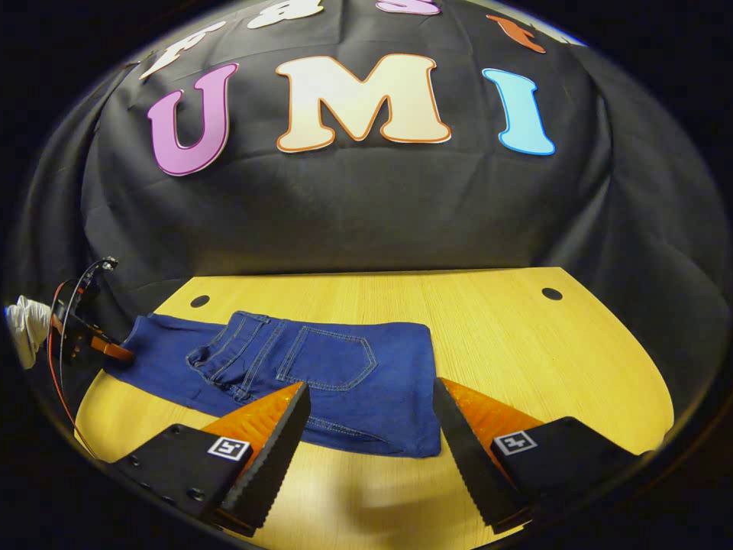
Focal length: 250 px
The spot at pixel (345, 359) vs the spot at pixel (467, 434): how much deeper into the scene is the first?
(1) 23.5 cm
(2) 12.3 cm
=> 1
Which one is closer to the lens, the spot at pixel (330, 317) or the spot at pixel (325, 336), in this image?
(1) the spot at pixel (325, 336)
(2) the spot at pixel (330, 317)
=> 1
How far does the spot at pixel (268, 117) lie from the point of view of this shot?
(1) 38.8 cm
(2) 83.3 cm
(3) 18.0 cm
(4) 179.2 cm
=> 1
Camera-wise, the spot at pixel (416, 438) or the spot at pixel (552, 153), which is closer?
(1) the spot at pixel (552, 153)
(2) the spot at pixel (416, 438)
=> 2
